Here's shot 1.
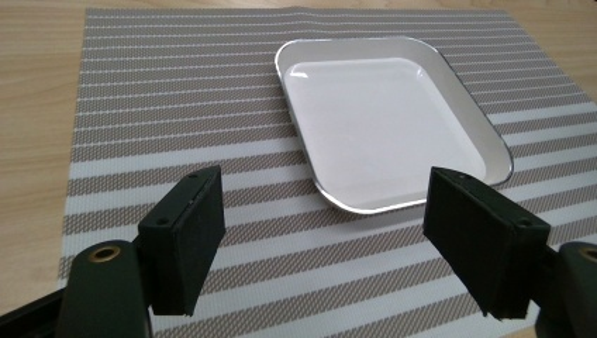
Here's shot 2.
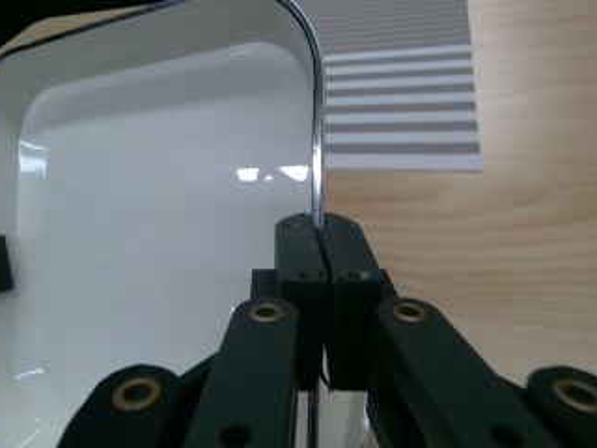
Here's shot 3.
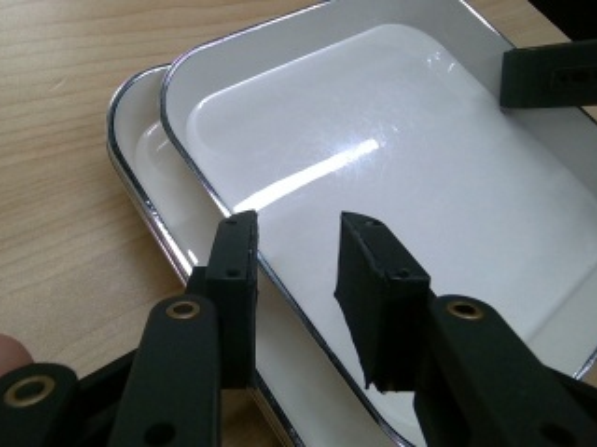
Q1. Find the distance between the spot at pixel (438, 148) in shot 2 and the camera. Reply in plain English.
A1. Along the camera's viewing axis, the spot at pixel (438, 148) in shot 2 is 25.5 cm out.

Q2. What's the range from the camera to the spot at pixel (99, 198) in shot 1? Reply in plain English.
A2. The range from the camera to the spot at pixel (99, 198) in shot 1 is 17.2 cm.

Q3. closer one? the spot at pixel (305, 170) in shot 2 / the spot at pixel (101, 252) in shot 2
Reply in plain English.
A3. Of the two, the spot at pixel (305, 170) in shot 2 and the spot at pixel (101, 252) in shot 2, the one nearest the camera is the spot at pixel (305, 170) in shot 2.

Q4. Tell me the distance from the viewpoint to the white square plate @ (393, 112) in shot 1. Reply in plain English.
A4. From where the picture was taken, the white square plate @ (393, 112) in shot 1 is about 24.5 cm away.

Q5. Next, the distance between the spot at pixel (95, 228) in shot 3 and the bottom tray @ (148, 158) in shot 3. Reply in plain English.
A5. Going straight from the spot at pixel (95, 228) in shot 3 to the bottom tray @ (148, 158) in shot 3 covers 3.1 cm.

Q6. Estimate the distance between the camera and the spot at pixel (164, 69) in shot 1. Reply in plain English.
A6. Seen from the camera, the spot at pixel (164, 69) in shot 1 lies at a depth of 22.9 cm.

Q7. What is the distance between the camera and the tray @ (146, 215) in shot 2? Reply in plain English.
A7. The tray @ (146, 215) in shot 2 is at a depth of 17.1 cm.

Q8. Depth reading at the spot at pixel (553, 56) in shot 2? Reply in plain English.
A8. The camera's distance to the spot at pixel (553, 56) in shot 2 comes out to 29.2 cm.

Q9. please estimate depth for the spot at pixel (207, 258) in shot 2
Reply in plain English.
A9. Relative to the camera, the spot at pixel (207, 258) in shot 2 sits at a depth of 16.1 cm.

